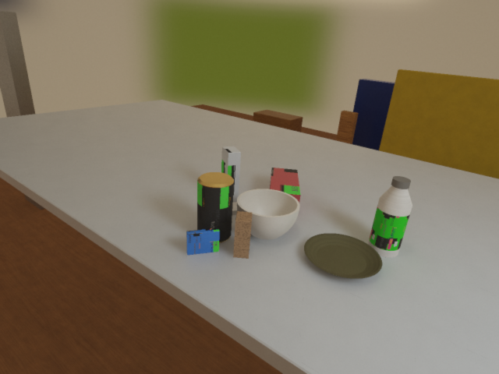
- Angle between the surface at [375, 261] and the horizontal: 30°
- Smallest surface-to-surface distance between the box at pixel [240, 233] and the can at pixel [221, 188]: 0.022 meters
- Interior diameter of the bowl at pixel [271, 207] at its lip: 0.114 meters
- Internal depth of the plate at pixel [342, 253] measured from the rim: 0.011 meters
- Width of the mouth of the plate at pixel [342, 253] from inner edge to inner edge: 0.130 meters
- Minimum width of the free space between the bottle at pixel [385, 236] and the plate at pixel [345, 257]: 0.007 meters
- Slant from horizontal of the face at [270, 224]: 82°
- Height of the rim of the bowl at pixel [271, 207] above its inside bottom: 0.063 meters
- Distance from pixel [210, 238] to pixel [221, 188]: 0.092 meters
